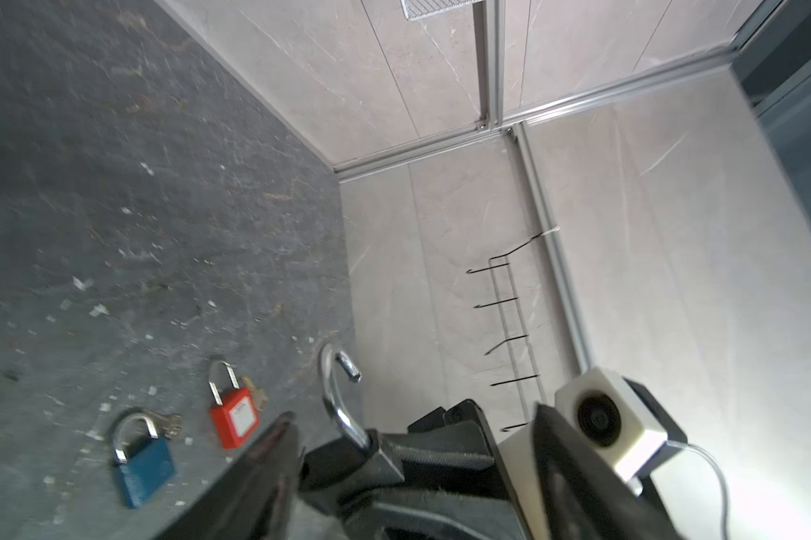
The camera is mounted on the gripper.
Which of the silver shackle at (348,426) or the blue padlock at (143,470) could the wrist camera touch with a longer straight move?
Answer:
the blue padlock
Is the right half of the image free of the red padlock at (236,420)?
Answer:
yes
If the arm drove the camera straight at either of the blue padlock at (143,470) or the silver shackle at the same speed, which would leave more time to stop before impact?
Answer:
the blue padlock
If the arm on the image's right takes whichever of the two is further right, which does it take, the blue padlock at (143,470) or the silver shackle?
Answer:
the silver shackle
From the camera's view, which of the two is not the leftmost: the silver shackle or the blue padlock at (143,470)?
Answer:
the silver shackle
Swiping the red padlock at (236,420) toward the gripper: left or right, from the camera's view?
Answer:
right
